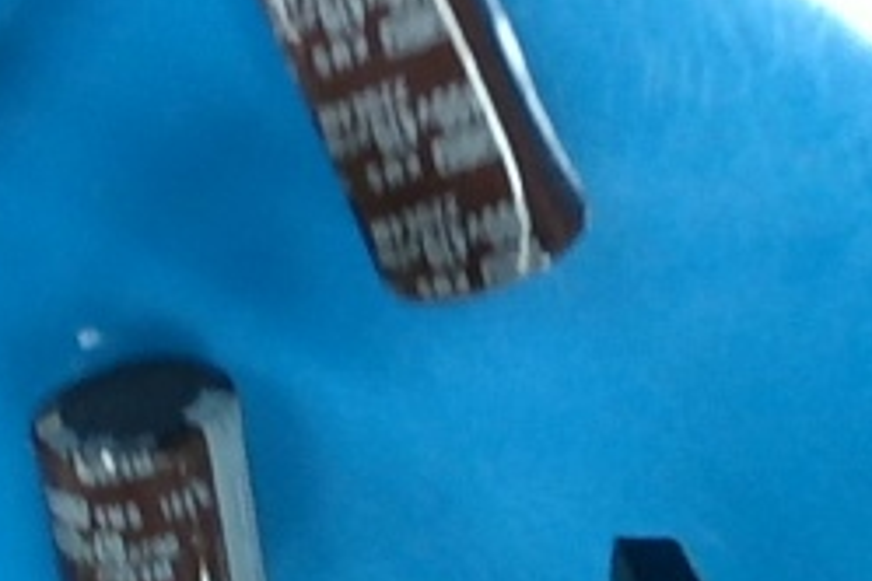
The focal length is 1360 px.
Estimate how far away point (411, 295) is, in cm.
17.3
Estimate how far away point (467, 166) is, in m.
0.165
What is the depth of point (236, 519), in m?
0.186
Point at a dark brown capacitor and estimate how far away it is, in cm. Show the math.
Position in the image: (138, 449)
Endpoints: (62, 569), (255, 533)
Apparent size = √((255 - 62)² + (569 - 533)²) = 196 px
Real size ≈ 2.7 cm
Depth = focal length · real size / apparent size = 1360 · 2.7 / 196 = 18.7 cm
